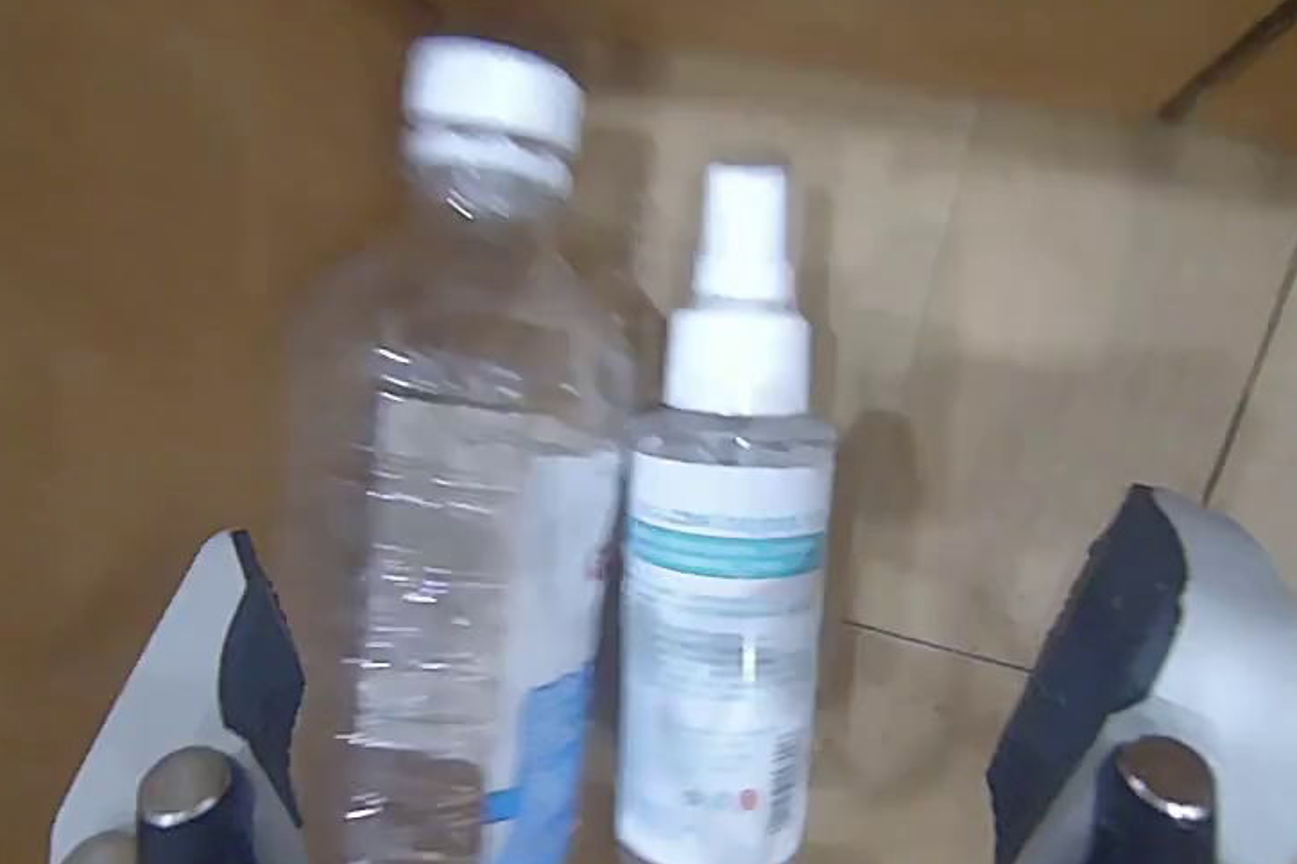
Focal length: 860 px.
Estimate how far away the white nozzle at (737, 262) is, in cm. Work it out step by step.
True size ≈ 4.3 cm
Endpoints: (737, 165), (737, 416)
Size in pixels = 416 - 165 = 251 px
Depth = focal length × true size / size in pixels = 860 × 4.3 / 251 = 14.7 cm
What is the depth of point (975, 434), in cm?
17.3
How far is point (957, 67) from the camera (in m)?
0.14
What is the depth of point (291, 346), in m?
0.15
